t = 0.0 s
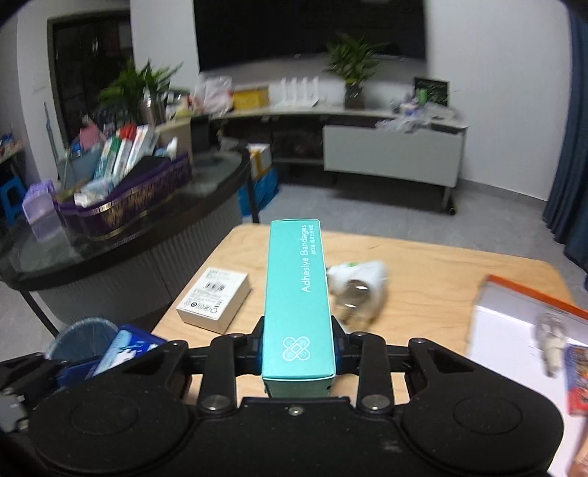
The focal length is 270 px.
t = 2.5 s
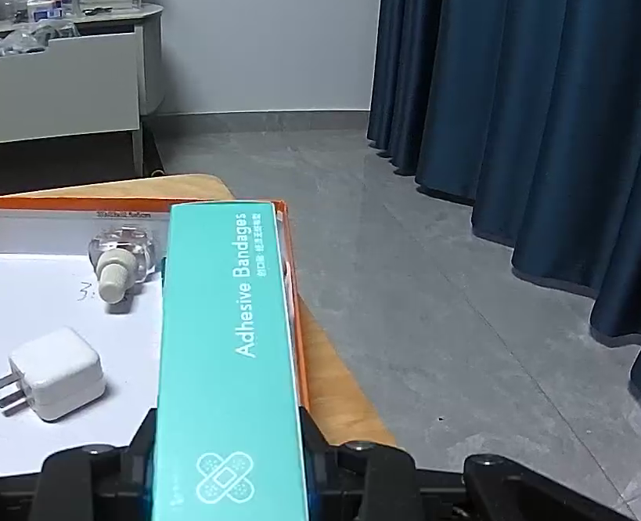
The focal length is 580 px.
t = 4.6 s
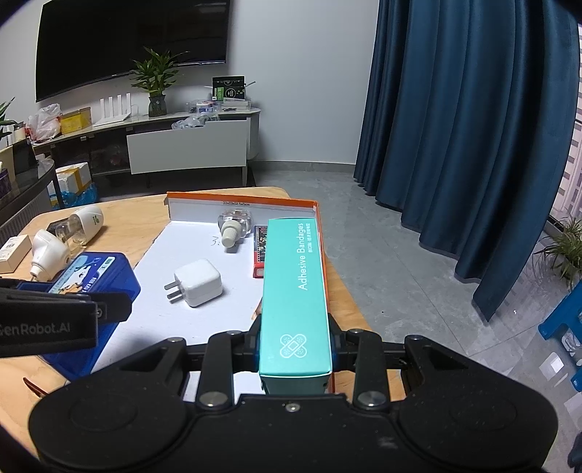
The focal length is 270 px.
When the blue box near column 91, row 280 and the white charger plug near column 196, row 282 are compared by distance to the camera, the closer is the blue box.
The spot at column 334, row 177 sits 178.5 cm from the camera.
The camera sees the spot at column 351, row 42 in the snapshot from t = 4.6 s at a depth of 129.4 cm.
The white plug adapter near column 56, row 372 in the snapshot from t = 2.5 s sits 26.6 cm from the camera.
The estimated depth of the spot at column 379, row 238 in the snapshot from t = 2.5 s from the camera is 134.6 cm.
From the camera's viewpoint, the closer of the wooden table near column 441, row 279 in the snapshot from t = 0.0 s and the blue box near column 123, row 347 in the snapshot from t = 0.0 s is the blue box.
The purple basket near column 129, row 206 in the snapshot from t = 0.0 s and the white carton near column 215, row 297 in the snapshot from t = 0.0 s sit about 22.7 cm from each other.
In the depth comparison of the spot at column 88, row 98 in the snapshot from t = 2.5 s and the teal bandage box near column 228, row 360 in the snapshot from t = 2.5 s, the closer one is the teal bandage box near column 228, row 360 in the snapshot from t = 2.5 s.
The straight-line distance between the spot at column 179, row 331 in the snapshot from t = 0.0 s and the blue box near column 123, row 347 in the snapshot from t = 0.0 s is 15.4 cm.
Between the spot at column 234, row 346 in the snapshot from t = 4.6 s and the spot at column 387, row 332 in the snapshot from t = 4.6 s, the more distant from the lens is the spot at column 387, row 332 in the snapshot from t = 4.6 s.
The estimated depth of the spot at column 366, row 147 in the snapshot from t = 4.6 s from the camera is 157.0 cm.
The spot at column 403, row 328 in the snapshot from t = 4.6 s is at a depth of 76.2 cm.
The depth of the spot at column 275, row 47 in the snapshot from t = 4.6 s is 128.3 cm.
